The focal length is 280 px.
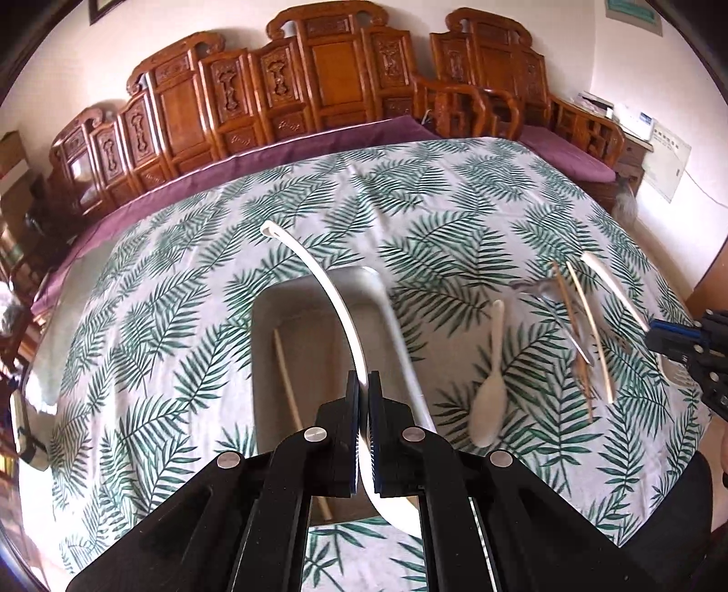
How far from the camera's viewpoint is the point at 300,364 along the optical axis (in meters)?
0.264

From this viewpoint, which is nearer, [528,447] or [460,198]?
[528,447]

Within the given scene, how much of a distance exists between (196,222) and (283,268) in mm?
279

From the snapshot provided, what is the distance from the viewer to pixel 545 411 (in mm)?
212

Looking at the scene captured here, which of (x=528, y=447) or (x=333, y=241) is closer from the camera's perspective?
(x=528, y=447)

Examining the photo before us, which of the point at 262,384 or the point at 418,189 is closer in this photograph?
the point at 262,384

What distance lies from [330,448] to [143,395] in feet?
1.051

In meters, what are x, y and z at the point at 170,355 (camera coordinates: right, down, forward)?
(-0.238, 0.056, 0.282)

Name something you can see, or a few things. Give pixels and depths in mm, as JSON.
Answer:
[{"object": "grey bin", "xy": [266, 314], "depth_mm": 265}]

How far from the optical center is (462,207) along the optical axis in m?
0.402

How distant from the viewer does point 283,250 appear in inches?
14.63

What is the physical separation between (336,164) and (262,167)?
465 mm

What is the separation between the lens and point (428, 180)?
0.459 m

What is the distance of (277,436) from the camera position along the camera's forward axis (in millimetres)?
203

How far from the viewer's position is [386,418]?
0.282 feet

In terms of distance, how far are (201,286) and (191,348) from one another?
0.103m

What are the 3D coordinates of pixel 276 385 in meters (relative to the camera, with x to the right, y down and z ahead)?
(-0.080, 0.069, 0.241)

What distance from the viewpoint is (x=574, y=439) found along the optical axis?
188 mm
